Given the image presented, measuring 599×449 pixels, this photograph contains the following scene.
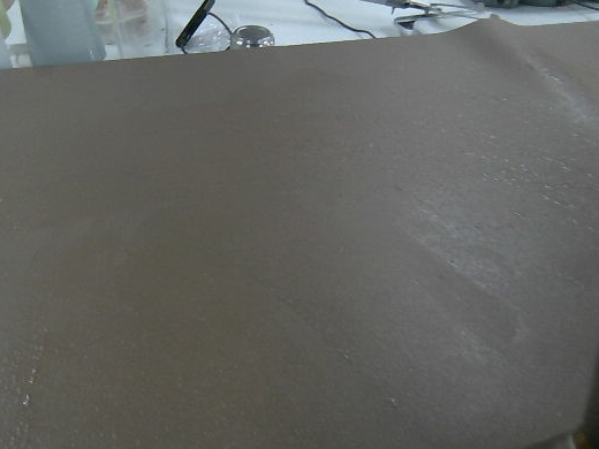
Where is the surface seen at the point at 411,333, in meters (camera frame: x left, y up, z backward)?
(-0.062, -0.060, -0.294)

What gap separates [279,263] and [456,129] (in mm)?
215

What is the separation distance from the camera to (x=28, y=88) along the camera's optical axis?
0.480 m

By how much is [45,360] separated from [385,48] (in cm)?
44.7

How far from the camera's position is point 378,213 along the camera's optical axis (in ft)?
1.210

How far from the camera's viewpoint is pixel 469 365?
0.280 m

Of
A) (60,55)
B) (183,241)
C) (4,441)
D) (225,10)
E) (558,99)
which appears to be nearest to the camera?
(4,441)

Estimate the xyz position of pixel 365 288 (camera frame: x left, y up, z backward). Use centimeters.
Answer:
(-3.9, -3.8, -31.7)

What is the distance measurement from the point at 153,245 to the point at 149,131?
0.443 feet

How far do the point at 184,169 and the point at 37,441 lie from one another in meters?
0.214

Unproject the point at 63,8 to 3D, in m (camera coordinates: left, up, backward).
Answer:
(0.226, 0.207, -0.515)

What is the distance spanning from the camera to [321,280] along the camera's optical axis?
0.321 m

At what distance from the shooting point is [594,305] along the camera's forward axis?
0.314 m

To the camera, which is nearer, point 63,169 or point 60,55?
point 63,169

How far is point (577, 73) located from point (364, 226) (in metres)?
0.331

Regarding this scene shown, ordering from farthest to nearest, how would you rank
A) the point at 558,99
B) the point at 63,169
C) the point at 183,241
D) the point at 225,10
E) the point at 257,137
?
the point at 225,10 → the point at 558,99 → the point at 257,137 → the point at 63,169 → the point at 183,241

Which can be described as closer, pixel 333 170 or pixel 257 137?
pixel 333 170

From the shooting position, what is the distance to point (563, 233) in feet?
1.184

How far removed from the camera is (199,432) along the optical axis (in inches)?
9.70

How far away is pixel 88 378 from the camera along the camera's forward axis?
265 mm

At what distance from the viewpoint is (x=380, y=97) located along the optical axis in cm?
49.0

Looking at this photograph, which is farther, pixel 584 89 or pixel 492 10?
pixel 492 10

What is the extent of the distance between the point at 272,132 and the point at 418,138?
4.69 inches
